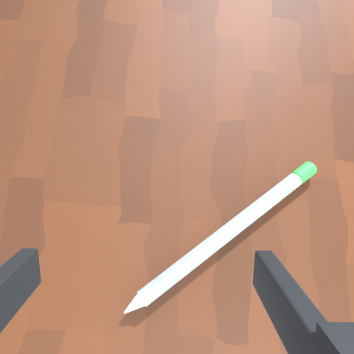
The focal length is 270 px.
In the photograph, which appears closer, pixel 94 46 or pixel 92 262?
pixel 92 262

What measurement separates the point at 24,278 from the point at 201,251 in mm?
86

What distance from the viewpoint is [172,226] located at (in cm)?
15.8

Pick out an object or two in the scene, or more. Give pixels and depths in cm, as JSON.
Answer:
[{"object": "pen", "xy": [221, 237], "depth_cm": 15.1}]

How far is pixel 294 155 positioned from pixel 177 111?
0.269 ft

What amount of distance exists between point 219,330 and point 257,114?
135 millimetres

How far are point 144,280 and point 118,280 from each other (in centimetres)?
1.4

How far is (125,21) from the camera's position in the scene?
18.9 cm

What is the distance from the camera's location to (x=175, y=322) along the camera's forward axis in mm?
146

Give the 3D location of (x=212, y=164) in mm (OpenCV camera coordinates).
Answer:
(23, -8, 170)

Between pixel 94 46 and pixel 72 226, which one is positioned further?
pixel 94 46

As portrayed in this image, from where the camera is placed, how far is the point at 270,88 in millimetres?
188

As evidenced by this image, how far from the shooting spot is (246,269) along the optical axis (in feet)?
0.514

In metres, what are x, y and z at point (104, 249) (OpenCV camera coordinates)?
(-0.041, 0.041, 0.151)

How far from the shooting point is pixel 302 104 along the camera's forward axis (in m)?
0.188

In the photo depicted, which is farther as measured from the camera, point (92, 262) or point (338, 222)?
point (338, 222)

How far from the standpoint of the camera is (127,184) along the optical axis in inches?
6.35

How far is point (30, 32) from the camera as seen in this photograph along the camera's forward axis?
17.9 centimetres
